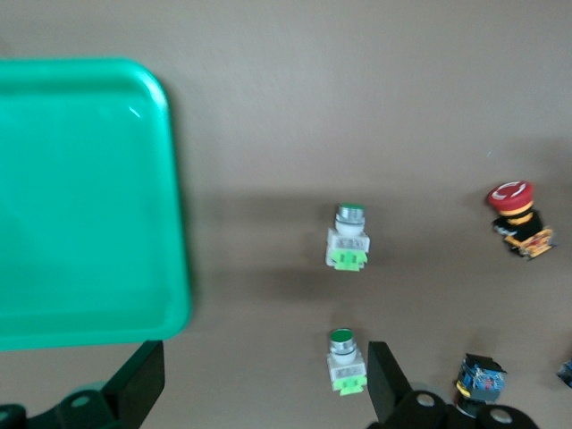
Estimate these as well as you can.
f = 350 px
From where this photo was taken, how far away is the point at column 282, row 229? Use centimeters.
About 35.3 cm

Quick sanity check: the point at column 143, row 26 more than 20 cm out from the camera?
Yep

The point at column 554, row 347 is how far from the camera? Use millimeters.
About 397 mm

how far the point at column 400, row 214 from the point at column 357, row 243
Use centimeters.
About 6.1 cm

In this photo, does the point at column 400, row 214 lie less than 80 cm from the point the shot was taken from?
Yep

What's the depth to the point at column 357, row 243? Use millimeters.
About 332 mm

